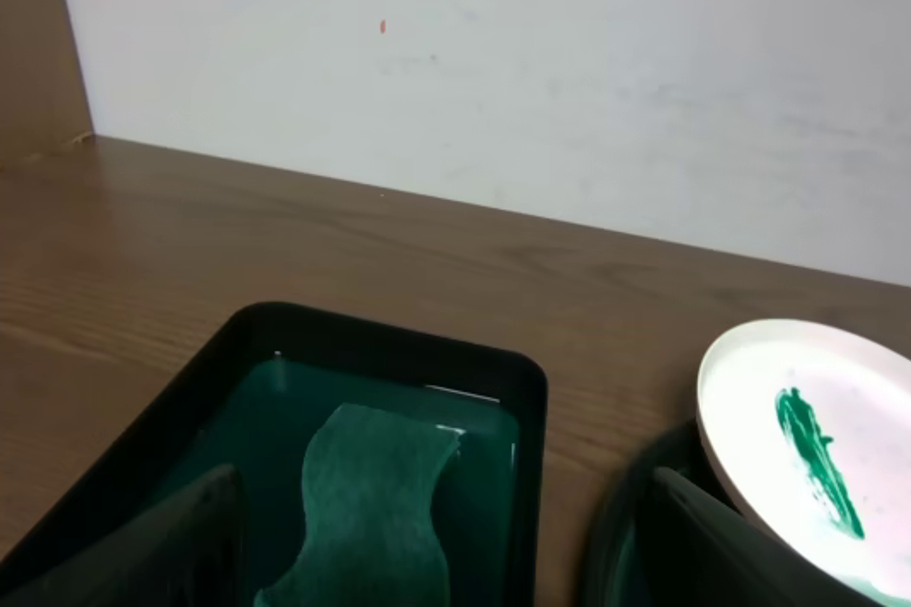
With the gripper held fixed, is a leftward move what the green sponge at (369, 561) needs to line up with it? No.
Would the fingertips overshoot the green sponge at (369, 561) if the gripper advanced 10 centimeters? Yes.
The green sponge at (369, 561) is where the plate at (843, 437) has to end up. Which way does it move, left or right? Left.
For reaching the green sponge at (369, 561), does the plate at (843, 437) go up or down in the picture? Down.
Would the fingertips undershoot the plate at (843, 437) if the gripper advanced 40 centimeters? No.
